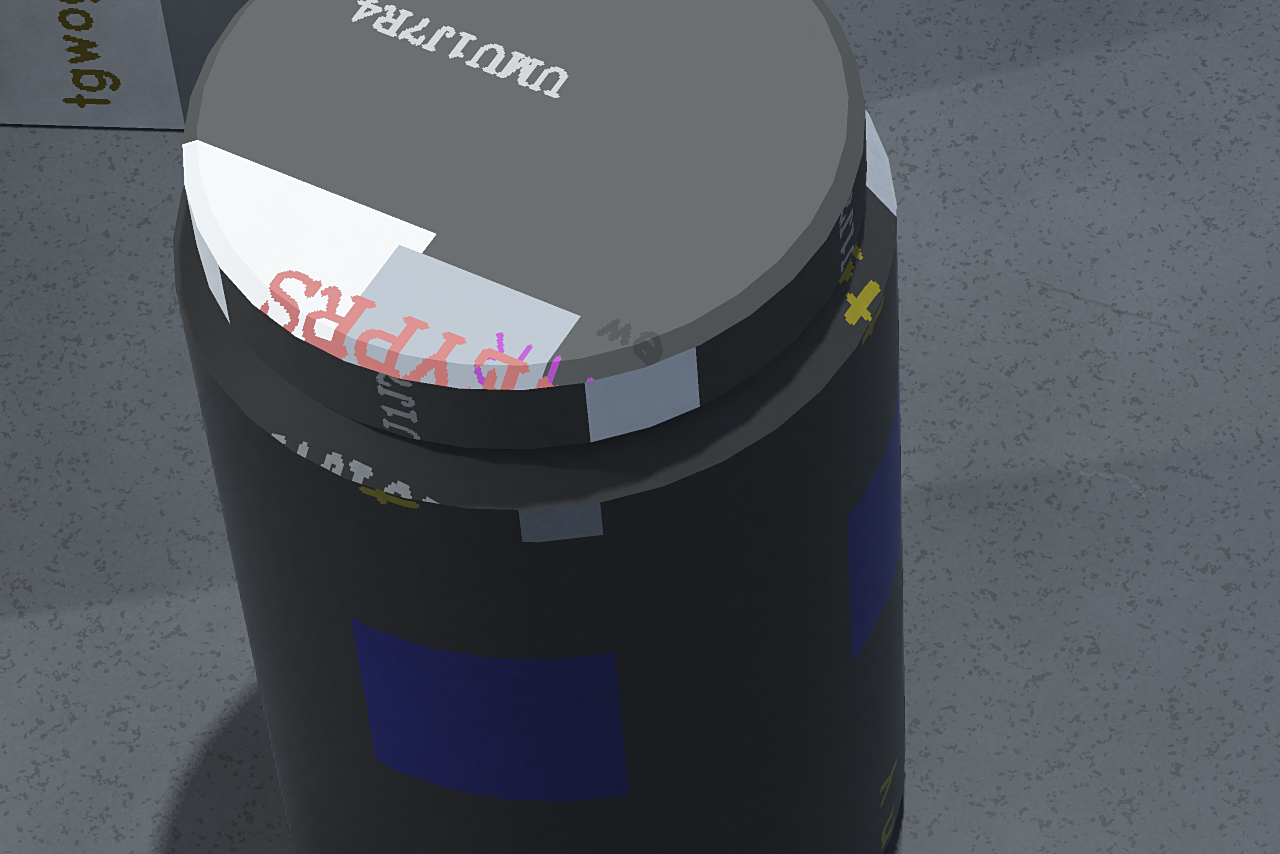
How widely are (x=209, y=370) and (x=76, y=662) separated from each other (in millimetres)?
137

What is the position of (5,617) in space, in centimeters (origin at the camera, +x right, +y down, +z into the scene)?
(-9.5, 2.9, 68.0)

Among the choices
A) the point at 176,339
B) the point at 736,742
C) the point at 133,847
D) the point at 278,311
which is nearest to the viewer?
the point at 278,311

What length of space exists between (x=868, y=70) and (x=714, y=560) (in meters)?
0.208

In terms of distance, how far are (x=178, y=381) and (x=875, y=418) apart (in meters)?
0.176

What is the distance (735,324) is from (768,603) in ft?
0.167

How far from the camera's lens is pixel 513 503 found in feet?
1.742

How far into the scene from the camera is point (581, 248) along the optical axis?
529 millimetres

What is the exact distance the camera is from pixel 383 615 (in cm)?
55.5

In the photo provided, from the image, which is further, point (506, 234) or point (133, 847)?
point (133, 847)

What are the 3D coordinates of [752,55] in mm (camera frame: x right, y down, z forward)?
(14, -45, 547)

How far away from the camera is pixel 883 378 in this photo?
1.838 ft

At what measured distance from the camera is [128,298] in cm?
71.8

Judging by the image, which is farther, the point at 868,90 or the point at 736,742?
the point at 868,90

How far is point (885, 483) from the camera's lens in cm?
57.7

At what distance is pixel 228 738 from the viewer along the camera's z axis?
0.664 m

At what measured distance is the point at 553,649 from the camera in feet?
1.814
